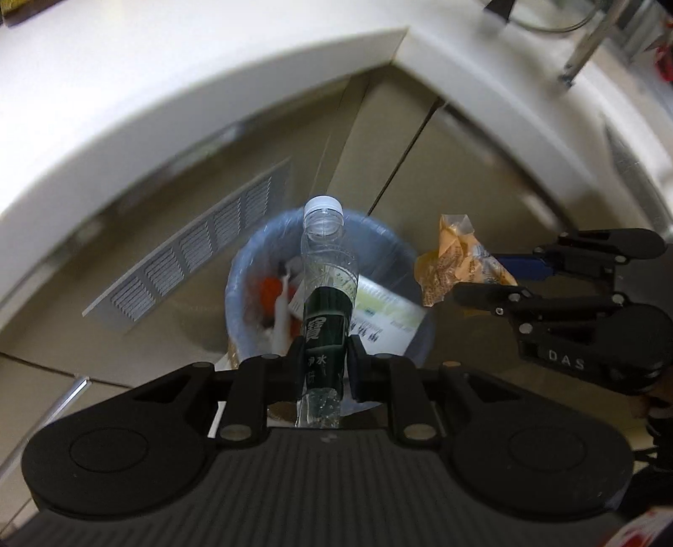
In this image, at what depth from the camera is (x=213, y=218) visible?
0.25 meters

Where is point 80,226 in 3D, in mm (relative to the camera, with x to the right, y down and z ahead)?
(-111, -18, 107)

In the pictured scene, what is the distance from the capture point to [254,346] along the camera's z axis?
1.017 feet

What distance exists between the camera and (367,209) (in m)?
0.41

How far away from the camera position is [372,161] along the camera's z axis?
351 millimetres

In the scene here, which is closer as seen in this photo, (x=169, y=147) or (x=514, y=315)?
(x=169, y=147)

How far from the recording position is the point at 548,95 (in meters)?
0.23

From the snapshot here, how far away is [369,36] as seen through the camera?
17.0cm

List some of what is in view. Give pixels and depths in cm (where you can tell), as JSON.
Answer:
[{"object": "cabinet vent", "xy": [198, 260], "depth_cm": 28.2}, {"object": "clear plastic bottle", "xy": [326, 269]}, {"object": "bin", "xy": [240, 285], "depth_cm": 32.6}]

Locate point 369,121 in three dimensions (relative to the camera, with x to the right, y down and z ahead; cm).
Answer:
(4.6, -15.7, 31.4)

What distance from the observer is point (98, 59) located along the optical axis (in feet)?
0.34

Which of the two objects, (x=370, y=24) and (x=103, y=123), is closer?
(x=103, y=123)

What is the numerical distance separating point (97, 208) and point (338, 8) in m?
0.21

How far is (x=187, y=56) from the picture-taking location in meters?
0.11

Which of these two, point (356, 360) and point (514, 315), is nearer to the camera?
point (356, 360)

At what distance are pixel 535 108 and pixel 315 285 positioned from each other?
0.741 ft

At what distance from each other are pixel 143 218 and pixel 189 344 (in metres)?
0.30

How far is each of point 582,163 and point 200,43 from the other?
27.5 cm
